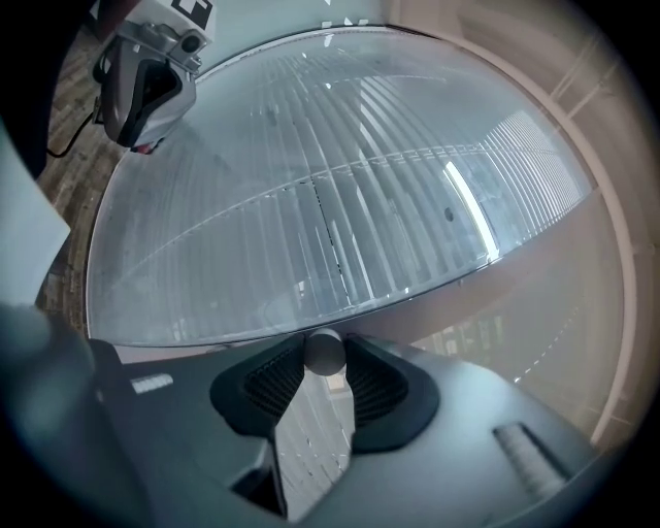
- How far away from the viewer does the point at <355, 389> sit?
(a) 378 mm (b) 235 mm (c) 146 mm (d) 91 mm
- d
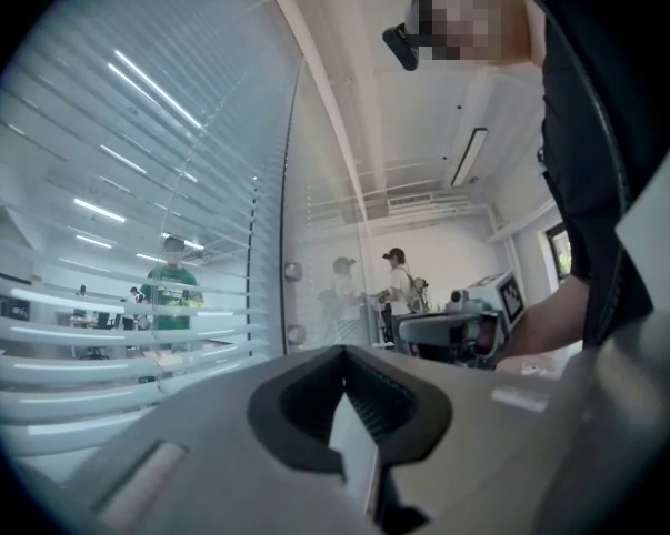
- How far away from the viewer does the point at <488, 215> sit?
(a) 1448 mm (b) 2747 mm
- b
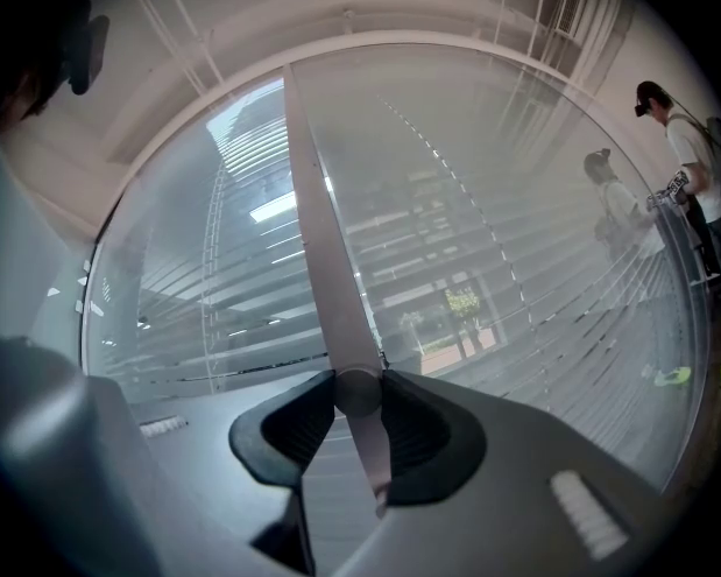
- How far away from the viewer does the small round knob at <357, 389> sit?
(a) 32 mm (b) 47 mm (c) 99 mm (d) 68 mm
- c
